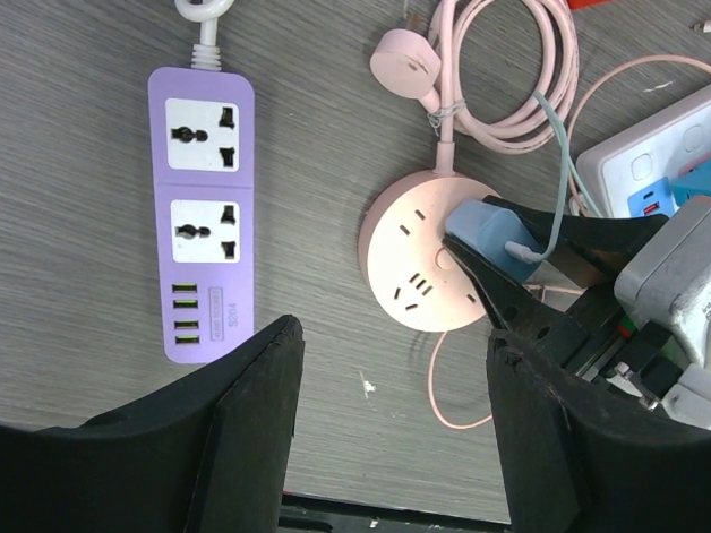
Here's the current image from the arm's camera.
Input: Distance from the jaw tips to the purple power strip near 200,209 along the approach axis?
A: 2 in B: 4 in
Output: B
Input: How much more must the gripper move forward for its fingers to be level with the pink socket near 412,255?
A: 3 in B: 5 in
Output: B
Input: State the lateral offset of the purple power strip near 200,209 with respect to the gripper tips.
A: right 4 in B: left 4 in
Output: B
